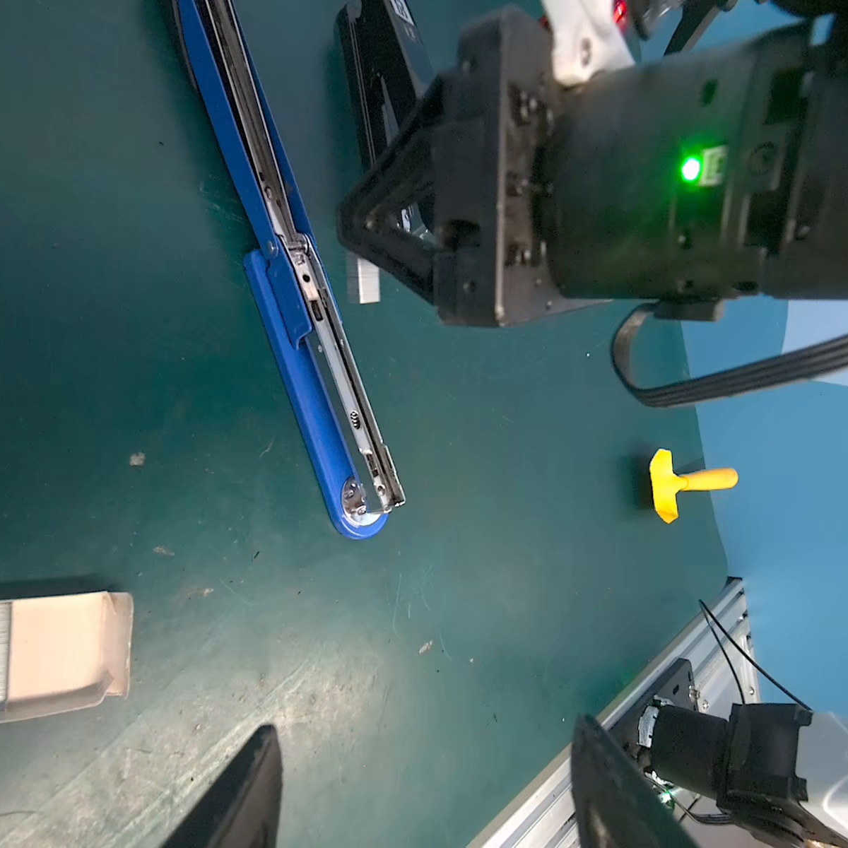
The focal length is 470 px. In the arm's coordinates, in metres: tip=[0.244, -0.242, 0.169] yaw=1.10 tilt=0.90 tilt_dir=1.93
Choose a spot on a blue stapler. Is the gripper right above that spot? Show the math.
Blue stapler: at (314, 338)
Where the gripper would land: (191, 624)
Error right in the image ≈ 0.040 m
Error up in the image ≈ 0.126 m
Image right, in the arm's axes = (cos(yaw), sin(yaw)) = (cos(1.10), sin(1.10)) = (0.454, 0.891)
Image up, in the arm's axes = (-sin(yaw), cos(yaw)) = (-0.891, 0.454)
Move = error right × image right + error up × image up = 0.040 × (0.454, 0.891) + 0.126 × (-0.891, 0.454) = (-0.094, 0.093) m
Target = tip + move = (0.244, -0.242) + (-0.094, 0.093) = (0.150, -0.149) m
Length of the move = √((-0.094)² + 0.093²) = 0.132 m
Lined up (within 0.02 m)? 0.132 ≥ 0.02, so no
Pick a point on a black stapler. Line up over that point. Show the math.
Black stapler: at (380, 74)
Where the gripper would land: (191, 624)
Error right in the image ≈ 0.074 m
Error up in the image ≈ 0.284 m
Image right, in the arm's axes = (cos(yaw), sin(yaw)) = (cos(1.10), sin(1.10)) = (0.454, 0.891)
Image up, in the arm's axes = (-sin(yaw), cos(yaw)) = (-0.891, 0.454)
Move = error right × image right + error up × image up = 0.074 × (0.454, 0.891) + 0.284 × (-0.891, 0.454) = (-0.219, 0.195) m
Target = tip + move = (0.244, -0.242) + (-0.219, 0.195) = (0.025, -0.047) m
Length of the move = √((-0.219)² + 0.195²) = 0.293 m
Lined up before the move (within 0.02 m)? 0.293 ≥ 0.02, so no
